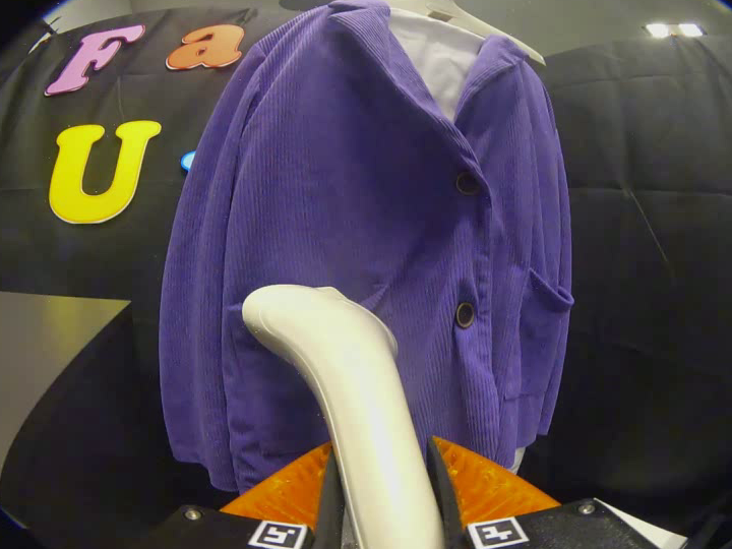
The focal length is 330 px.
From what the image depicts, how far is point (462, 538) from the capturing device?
5.4cm

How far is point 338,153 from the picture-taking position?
0.244m

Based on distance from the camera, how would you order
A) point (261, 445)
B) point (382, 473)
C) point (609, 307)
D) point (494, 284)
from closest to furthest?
point (382, 473)
point (261, 445)
point (494, 284)
point (609, 307)

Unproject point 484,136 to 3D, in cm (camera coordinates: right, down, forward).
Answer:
(10.8, -15.1, 27.5)

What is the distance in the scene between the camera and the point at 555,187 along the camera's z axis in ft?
1.020

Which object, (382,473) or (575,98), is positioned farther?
(575,98)

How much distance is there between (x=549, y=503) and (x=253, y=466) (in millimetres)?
238

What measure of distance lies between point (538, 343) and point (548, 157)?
0.757 feet

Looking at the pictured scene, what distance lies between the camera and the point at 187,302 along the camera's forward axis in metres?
0.241

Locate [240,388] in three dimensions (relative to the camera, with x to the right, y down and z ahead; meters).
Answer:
(-0.095, 0.095, 0.222)

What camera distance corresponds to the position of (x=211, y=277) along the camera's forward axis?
23.0cm

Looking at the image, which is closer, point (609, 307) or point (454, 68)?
point (454, 68)

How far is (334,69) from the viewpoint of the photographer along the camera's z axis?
233mm

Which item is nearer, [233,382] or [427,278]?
[233,382]

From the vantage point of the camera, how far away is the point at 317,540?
0.185ft

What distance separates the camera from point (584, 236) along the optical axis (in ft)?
2.270

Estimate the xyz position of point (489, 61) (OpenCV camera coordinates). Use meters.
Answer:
(0.122, -0.259, 0.260)

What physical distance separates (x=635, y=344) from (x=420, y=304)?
0.635 meters

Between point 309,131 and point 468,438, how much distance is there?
1.039 ft

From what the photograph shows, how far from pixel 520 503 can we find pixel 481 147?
0.303 m

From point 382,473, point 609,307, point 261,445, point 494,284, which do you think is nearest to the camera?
point 382,473

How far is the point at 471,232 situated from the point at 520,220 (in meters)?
0.054

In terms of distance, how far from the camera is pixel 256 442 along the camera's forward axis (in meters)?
0.222
